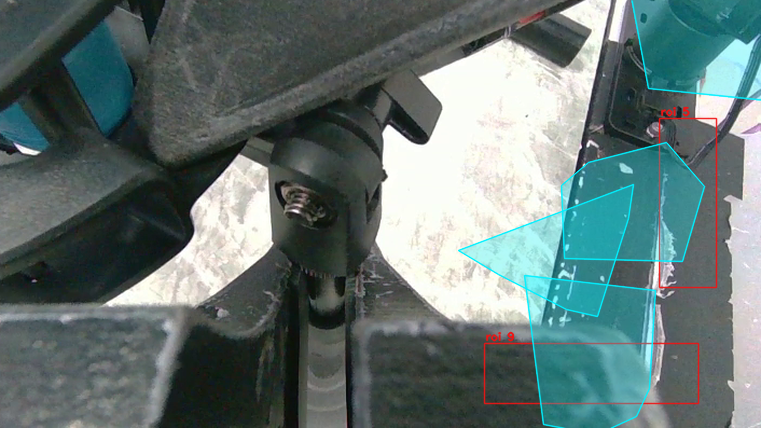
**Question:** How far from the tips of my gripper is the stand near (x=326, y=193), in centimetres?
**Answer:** 7.7 centimetres, roughly.

